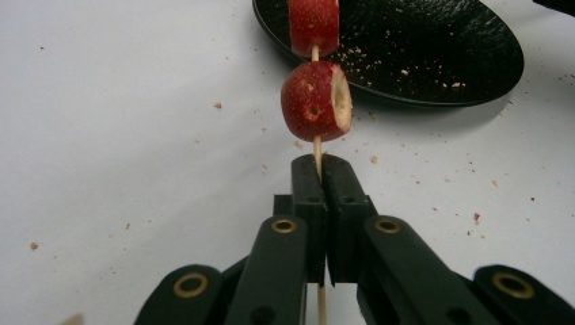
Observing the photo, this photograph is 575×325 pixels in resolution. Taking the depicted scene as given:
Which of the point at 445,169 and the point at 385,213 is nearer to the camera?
the point at 385,213

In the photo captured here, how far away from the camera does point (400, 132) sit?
0.599ft

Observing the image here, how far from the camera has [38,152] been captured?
14.2cm

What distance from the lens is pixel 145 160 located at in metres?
0.15

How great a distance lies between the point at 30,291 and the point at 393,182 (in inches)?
6.50

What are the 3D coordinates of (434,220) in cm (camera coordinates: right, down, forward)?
(7.5, 2.9, 14.8)

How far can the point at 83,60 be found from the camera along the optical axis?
0.603 feet

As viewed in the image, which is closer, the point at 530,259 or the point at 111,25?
the point at 530,259

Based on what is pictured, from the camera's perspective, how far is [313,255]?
0.254 ft

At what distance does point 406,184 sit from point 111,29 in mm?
222

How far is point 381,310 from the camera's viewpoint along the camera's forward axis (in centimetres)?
6.4

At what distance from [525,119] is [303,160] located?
0.647 feet

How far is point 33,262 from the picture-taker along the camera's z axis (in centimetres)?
11.3

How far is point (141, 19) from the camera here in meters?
0.22

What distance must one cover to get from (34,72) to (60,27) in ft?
0.16

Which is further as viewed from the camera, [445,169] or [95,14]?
[95,14]

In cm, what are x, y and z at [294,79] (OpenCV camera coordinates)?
(0.3, -2.4, 8.7)
